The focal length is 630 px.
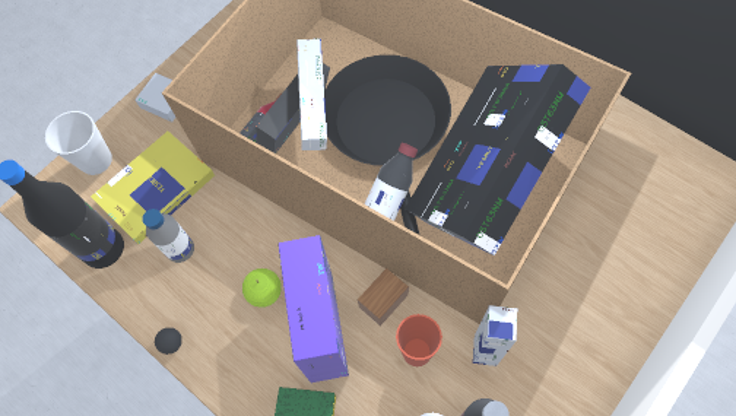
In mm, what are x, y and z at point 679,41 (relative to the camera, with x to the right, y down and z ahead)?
(502, -269, 1020)

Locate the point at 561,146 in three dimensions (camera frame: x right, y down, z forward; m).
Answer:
(0.354, -0.113, 1.160)

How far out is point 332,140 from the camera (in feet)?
3.722

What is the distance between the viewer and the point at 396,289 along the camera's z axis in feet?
3.336

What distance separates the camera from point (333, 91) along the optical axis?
1194 mm

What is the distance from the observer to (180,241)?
1.049 m

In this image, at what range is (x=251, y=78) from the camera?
1187mm

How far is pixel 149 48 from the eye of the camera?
2405mm

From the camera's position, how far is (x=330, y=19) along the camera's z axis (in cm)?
130.1

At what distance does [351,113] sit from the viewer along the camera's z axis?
1204mm

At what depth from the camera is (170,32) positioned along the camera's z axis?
7.980 ft

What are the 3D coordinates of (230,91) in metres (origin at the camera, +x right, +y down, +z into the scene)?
(-0.249, -0.212, 1.144)

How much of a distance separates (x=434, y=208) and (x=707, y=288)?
0.424 meters
